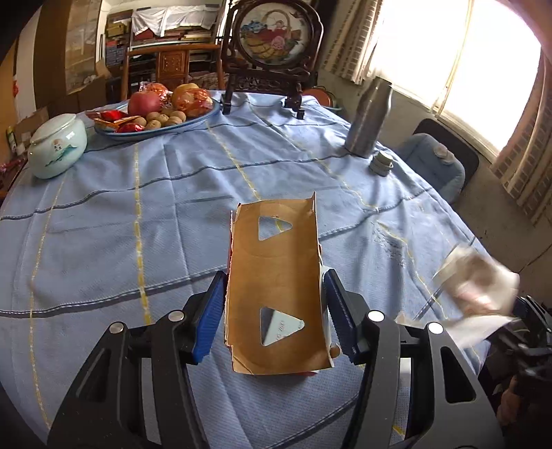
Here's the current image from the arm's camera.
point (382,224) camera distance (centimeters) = 28.2
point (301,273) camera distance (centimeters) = 11.2
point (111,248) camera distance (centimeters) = 17.0
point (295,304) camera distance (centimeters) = 10.1
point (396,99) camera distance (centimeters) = 101.9
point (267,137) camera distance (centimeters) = 40.5
